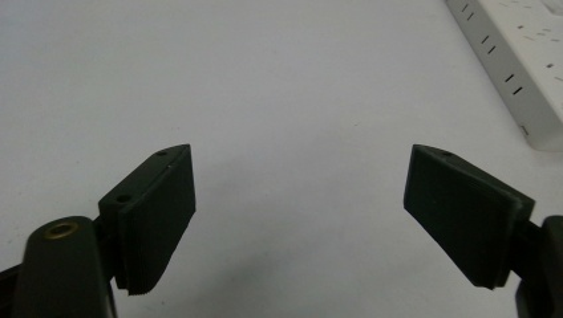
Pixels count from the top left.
**Question:** What's the z-distance of the surface at column 314, row 211 from the camera?
**Answer:** approx. 15.0 centimetres

**Question:** Estimate the extra distance from the camera to the strip seen at column 510, row 60 compared with the surface at column 194, row 115.
**Answer:** approx. 4.2 centimetres

**Question:** Tell me which of the surface at column 198, row 33 and the surface at column 211, row 286 sits nearer to the lens.
**Answer:** the surface at column 211, row 286

**Question:** Could you figure out which of the surface at column 202, row 255 and the surface at column 32, row 17 is farther away?
**Answer:** the surface at column 32, row 17

**Question:** Along the viewing direction, how far away is the surface at column 428, row 251?
**Answer:** approx. 14.8 centimetres

**Question:** what's the real distance the strip seen at column 510, row 60 to the surface at column 428, row 251
**Answer:** approx. 16.6 centimetres

